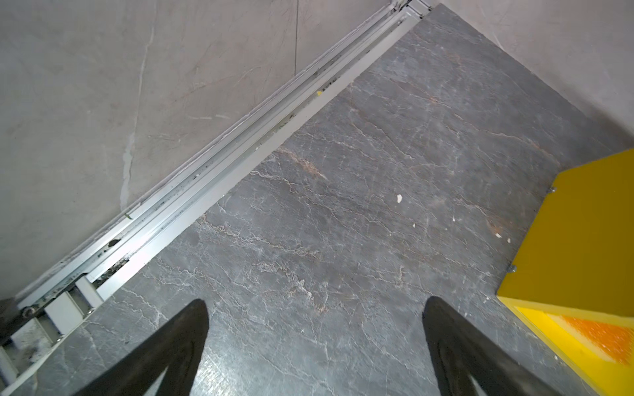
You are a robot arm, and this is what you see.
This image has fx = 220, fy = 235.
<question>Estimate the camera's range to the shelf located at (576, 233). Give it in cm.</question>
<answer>About 22.4 cm.</answer>
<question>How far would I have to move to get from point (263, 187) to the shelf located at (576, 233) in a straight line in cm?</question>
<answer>About 33.1 cm.</answer>
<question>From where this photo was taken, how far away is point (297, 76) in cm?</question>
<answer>About 36.9 cm.</answer>
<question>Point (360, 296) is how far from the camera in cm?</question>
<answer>About 23.6 cm.</answer>
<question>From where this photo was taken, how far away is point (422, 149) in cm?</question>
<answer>About 29.9 cm.</answer>
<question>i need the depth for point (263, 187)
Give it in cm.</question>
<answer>About 25.9 cm.</answer>
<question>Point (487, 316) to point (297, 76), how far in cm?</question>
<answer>About 39.8 cm.</answer>
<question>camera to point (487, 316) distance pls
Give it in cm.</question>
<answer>About 24.4 cm.</answer>
